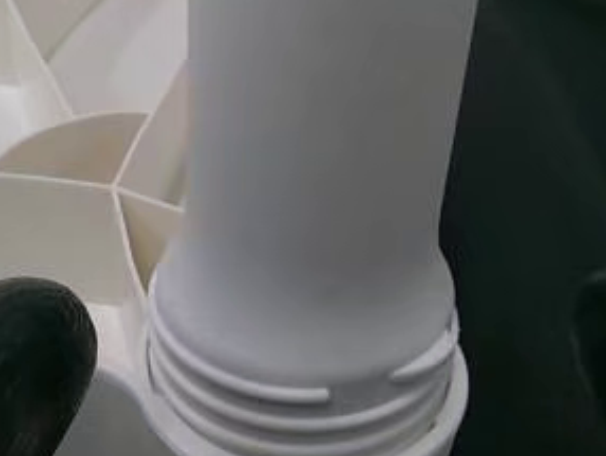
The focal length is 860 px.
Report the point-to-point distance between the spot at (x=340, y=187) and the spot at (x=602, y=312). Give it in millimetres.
34 millimetres
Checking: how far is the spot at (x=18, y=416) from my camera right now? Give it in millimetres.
76 millimetres
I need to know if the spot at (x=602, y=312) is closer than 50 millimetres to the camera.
no
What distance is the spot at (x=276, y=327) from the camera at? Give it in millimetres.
120 millimetres
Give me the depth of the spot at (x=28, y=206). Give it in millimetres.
168 millimetres
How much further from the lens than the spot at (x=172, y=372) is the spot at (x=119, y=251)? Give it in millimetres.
40 millimetres
